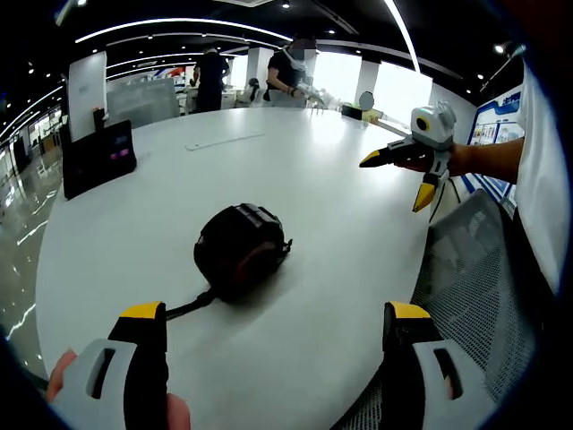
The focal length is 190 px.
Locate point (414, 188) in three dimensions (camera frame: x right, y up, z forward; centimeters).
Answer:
(43.3, 9.2, 50.1)

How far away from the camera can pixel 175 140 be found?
0.538 meters

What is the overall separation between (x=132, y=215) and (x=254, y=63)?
6.175 meters

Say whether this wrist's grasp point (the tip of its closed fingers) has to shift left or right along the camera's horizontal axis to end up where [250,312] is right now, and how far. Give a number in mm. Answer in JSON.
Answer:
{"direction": "left", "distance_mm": 36}

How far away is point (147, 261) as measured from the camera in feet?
0.643

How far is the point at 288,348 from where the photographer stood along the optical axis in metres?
0.152

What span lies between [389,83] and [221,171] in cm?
560.5

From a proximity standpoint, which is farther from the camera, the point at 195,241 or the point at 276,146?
the point at 276,146

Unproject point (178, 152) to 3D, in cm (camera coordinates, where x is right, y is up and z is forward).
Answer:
(-29.0, 18.1, 45.4)

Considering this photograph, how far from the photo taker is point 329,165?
498mm

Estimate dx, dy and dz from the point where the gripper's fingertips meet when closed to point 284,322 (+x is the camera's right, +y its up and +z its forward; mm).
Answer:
(-1, -49, 57)

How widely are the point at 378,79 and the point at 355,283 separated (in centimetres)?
578.2

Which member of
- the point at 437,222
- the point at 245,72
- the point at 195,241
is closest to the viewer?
the point at 195,241

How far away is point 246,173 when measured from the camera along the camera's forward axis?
39.4 cm

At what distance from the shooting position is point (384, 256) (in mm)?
257

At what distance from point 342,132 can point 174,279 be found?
1.009 m

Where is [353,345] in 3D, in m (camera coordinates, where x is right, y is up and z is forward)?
(0.075, -0.135, 0.156)

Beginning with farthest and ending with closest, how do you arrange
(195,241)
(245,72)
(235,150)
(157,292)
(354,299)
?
(245,72) → (235,150) → (195,241) → (354,299) → (157,292)

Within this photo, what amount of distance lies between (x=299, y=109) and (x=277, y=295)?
153.5 cm

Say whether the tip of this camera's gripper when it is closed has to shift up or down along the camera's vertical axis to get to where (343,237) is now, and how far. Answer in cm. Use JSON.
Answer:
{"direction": "up", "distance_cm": 2.7}

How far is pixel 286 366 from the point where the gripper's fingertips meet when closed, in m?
0.084

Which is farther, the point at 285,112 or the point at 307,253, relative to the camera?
the point at 285,112

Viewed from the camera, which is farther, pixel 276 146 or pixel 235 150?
pixel 276 146

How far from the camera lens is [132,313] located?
6.6cm

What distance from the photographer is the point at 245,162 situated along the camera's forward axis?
43.8 centimetres

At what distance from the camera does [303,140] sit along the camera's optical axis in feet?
2.145

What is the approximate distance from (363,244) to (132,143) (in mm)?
561
